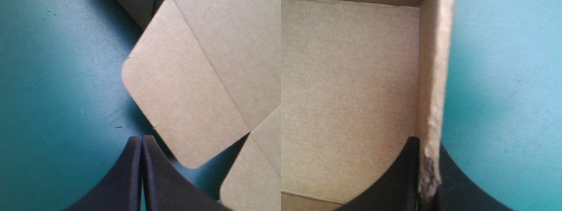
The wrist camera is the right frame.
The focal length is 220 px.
Prompt: the point at (529, 7) further than 0.11 m from cam
Yes or no?
Response: Yes

Prompt: Distance of the point at (379, 45) from the lens? (in meters) Number only.
Response: 0.162

Prompt: Could you work out the distance between the point at (548, 107) and the tray floor seen at (347, 88)? (in meters) Number only.
Response: 0.156

Prompt: Tell me the distance from the camera to the tray floor seen at (347, 88). (in meters) Number only.
Response: 0.171

Prompt: Has the point at (523, 93) got more than 0.09 m of space between it and the camera? Yes or no?
Response: Yes

Prompt: From where this photo was taken, how far away is the point at (548, 107)? (in meters) Number only.
Response: 0.168

Prompt: The point at (393, 115) is how far from the camera? (in meters) Number only.
Response: 0.172

